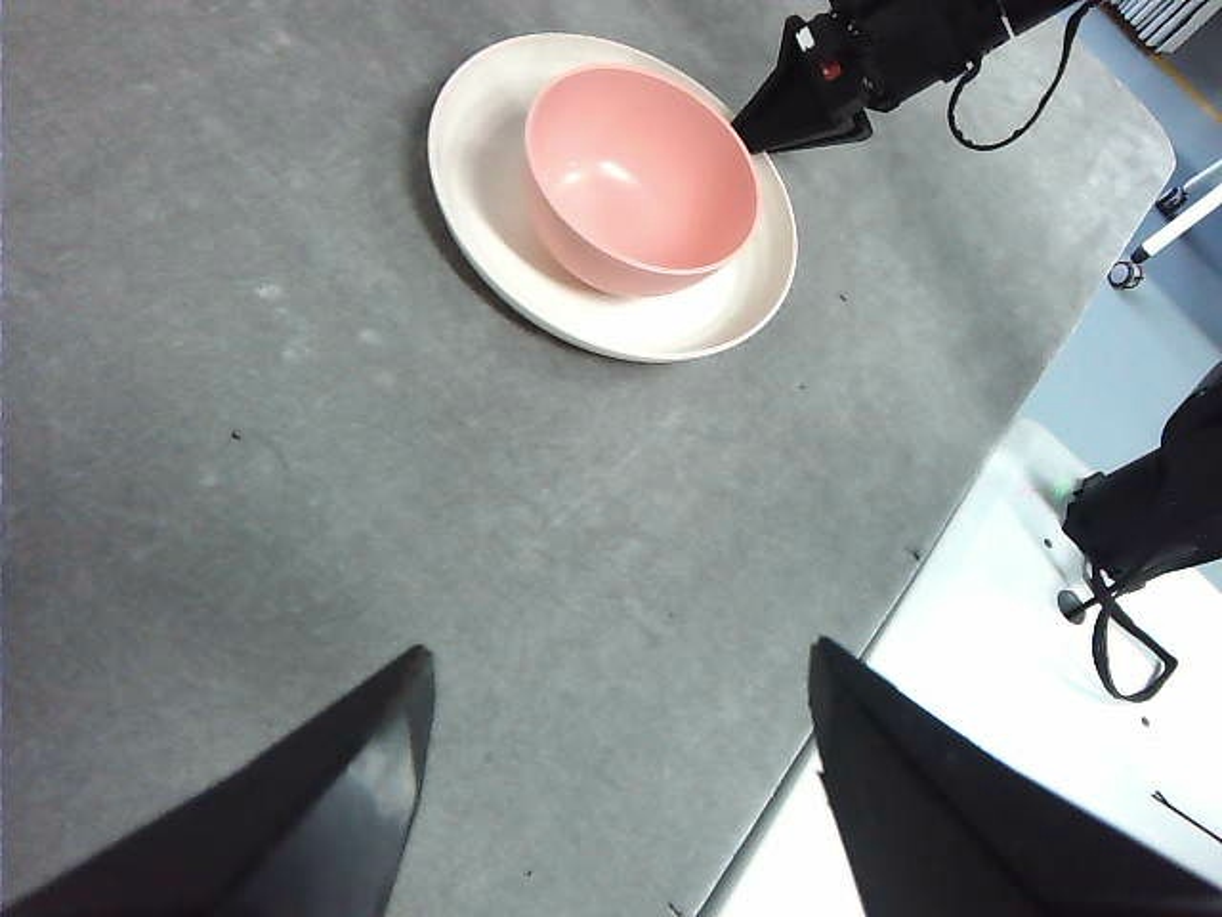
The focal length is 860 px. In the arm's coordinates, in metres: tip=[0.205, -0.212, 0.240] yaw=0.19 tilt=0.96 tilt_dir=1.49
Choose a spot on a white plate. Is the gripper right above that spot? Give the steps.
White plate: at (478, 153)
Going straight down, the gripper lands at: (404, 862)
Gap right in the picture ≈ -0.008 m (as if seen from straight overhead; perspective puts the point's pixel right of the landing spot)
Gap up in the picture ≈ 0.321 m
Picture right, in the arm's axes = (cos(yaw), sin(yaw)) = (cos(0.19), sin(0.19)) = (0.982, 0.189)
Picture up, in the arm's axes = (-sin(yaw), cos(yaw)) = (-0.189, 0.982)
Move = gap right × picture right + gap up × picture up = -0.008 × (0.982, 0.189) + 0.321 × (-0.189, 0.982) = (-0.069, 0.314) m
New position = tip + move = (0.205, -0.212) + (-0.069, 0.314) = (0.136, 0.102) m
Distance to move = √((-0.069)² + 0.314²) = 0.321 m
Lined up (within 0.02 m)? 0.321 ≥ 0.02, so no
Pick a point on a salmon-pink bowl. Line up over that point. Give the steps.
Salmon-pink bowl: at (642, 176)
Going straight down, the gripper lands at: (404, 862)
Gap right in the picture ≈ 0.082 m
Gap up in the picture ≈ 0.345 m
Picture right, in the arm's axes = (cos(yaw), sin(yaw)) = (cos(0.19), sin(0.19)) = (0.982, 0.189)
Picture up, in the arm's axes = (-sin(yaw), cos(yaw)) = (-0.189, 0.982)
Move = gap right × picture right + gap up × picture up = 0.082 × (0.982, 0.189) + 0.345 × (-0.189, 0.982) = (0.015, 0.354) m
New position = tip + move = (0.205, -0.212) + (0.015, 0.354) = (0.220, 0.142) m
Distance to move = √(0.015² + 0.354²) = 0.354 m
Lined up already (within 0.02 m)? 0.354 ≥ 0.02, so no
